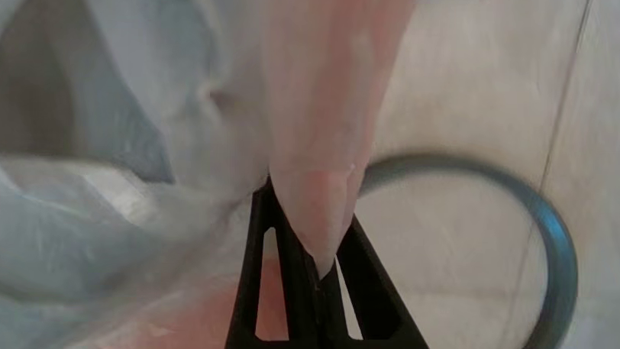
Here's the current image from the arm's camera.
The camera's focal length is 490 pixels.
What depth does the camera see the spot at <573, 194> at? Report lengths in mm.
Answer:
~412 mm.
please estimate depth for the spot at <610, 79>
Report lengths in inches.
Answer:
~15.4 in.
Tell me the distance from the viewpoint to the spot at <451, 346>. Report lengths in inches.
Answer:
~17.1 in.
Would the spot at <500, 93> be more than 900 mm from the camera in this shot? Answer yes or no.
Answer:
No.
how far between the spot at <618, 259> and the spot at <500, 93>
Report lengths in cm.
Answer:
~18.6 cm.
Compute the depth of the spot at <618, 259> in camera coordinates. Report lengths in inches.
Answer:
~17.1 in.
